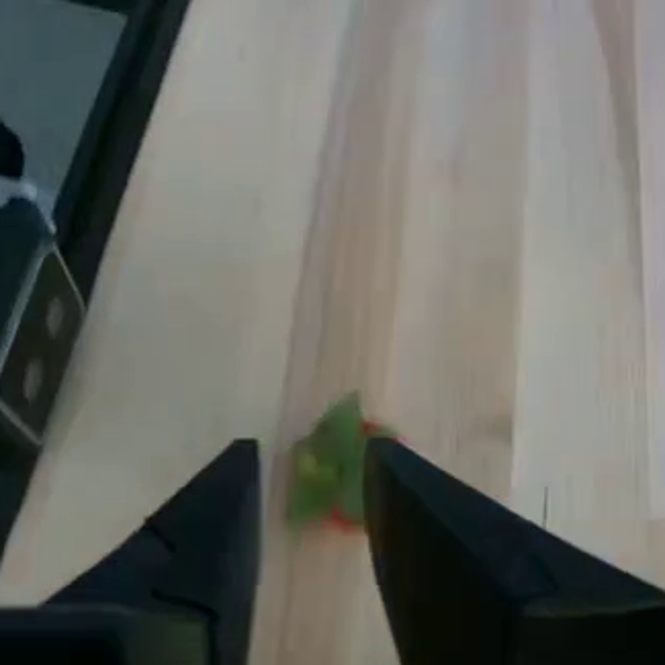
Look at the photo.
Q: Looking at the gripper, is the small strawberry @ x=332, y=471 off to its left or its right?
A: I'd say right.
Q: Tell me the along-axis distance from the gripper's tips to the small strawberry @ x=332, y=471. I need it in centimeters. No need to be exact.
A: About 8cm.
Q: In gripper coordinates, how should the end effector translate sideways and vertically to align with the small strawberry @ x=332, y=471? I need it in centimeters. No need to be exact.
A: Move 1cm to the right and 4cm down.
